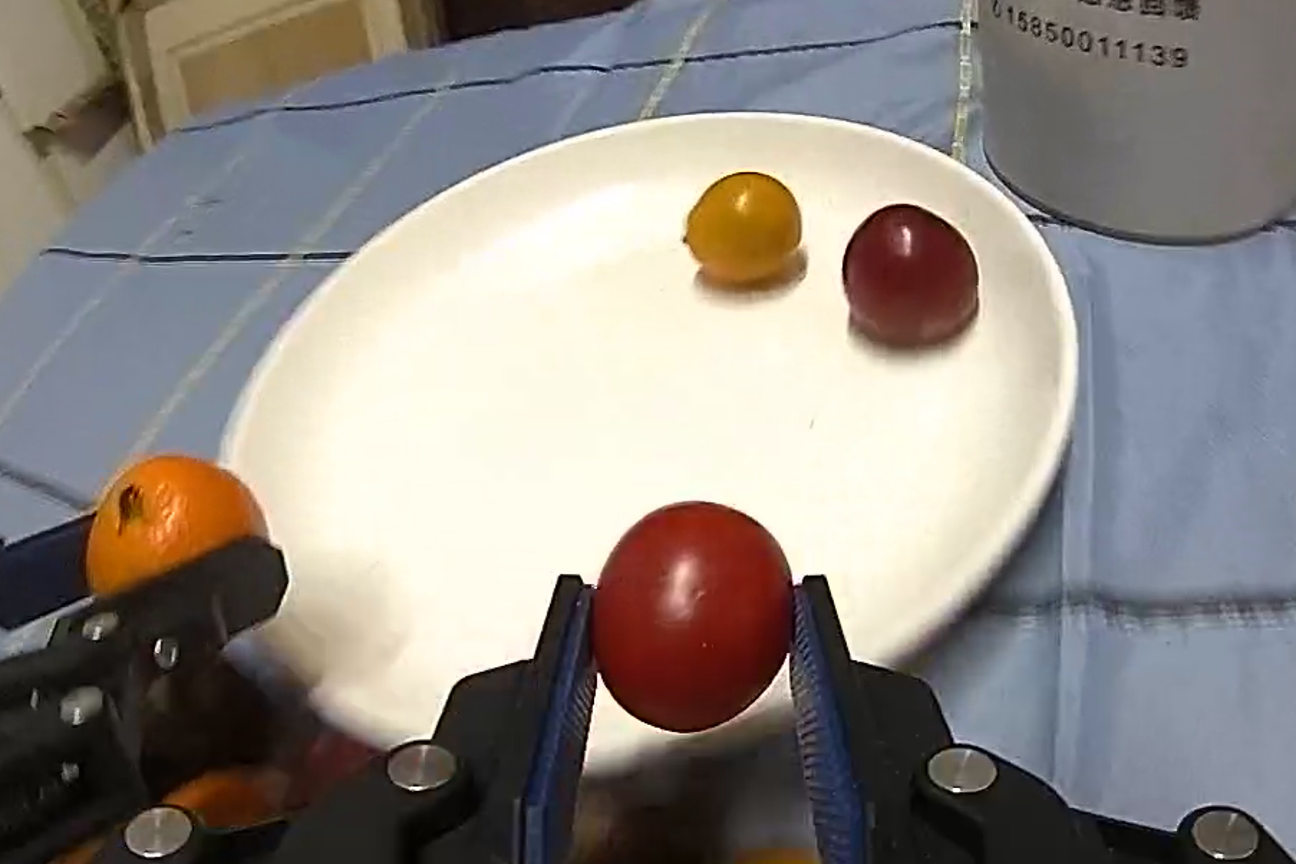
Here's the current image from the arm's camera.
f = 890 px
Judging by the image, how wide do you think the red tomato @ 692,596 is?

2.6 cm

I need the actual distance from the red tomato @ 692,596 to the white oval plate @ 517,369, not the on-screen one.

20.0 cm

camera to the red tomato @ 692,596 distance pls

10.8 cm

